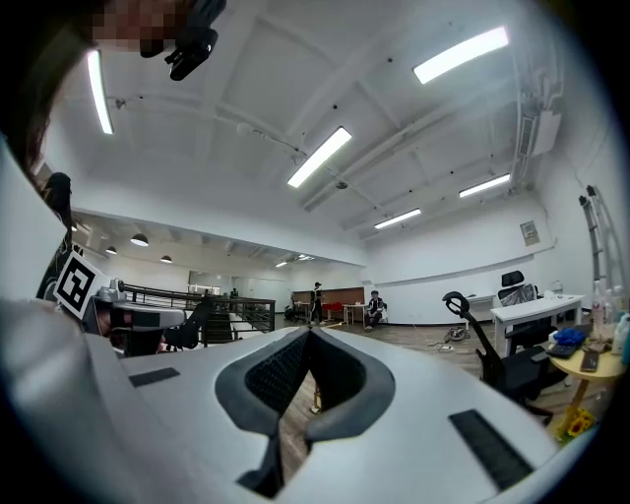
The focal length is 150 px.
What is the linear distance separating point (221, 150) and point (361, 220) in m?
4.095

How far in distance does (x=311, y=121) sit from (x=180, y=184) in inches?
104.67

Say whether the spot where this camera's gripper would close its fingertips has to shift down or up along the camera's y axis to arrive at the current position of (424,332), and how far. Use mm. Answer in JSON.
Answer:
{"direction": "down", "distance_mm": 1913}

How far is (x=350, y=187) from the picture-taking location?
3053 mm

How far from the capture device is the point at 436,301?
135.33 inches

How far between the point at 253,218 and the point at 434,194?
14.504 feet

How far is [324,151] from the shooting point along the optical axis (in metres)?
1.676

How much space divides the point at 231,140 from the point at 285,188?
162.8 centimetres

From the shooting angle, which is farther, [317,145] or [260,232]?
[260,232]

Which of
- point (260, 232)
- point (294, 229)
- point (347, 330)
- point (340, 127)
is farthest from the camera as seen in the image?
point (347, 330)

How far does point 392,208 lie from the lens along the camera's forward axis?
149.02 inches

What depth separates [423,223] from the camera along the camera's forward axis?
3959mm

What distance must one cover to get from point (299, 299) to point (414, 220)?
591.1 cm

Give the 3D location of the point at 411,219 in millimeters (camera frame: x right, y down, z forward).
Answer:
(3078, -1129, 3974)

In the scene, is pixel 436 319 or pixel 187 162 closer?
pixel 187 162

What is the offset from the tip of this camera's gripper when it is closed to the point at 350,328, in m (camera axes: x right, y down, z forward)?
(1.320, 2.341, 4.446)

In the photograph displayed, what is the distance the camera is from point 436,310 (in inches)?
133.41

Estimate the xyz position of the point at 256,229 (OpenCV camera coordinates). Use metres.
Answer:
(-1.145, -0.546, 2.983)

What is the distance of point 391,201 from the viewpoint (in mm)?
3570

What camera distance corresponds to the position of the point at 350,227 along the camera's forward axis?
15.489 ft

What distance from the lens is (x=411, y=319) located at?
12.869ft

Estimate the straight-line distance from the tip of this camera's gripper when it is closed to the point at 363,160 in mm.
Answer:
3132

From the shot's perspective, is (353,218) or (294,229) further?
(353,218)

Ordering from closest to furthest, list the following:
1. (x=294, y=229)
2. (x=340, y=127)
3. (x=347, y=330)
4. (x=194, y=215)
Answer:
(x=340, y=127), (x=194, y=215), (x=294, y=229), (x=347, y=330)

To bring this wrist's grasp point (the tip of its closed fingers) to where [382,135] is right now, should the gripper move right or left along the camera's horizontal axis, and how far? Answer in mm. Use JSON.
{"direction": "right", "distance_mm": 1252}

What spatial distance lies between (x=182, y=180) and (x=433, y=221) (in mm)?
6437

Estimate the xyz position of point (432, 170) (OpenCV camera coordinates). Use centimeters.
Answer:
(262.1, -184.1, 242.3)
